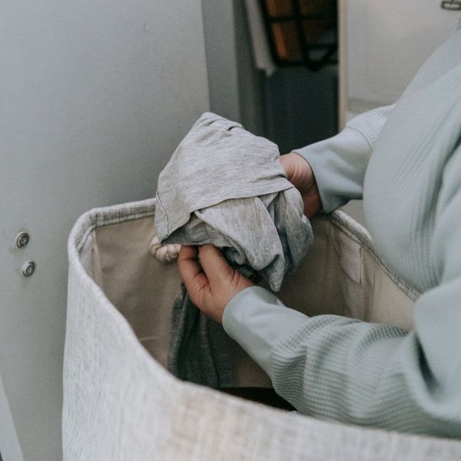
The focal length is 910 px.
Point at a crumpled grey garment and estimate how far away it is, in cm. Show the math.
Location: (229, 218)
Opposite edges: (206, 384), (238, 124)
Apparent size = √((238 − 206)² + (384 − 124)²) = 262 px
Physical size ≈ 37.0 cm
Distance = focal length × physical size / apparent size = 910 × 37.0 / 262 = 128.5 cm
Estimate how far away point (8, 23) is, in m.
1.19
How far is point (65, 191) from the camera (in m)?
1.35
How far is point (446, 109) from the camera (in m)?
1.08
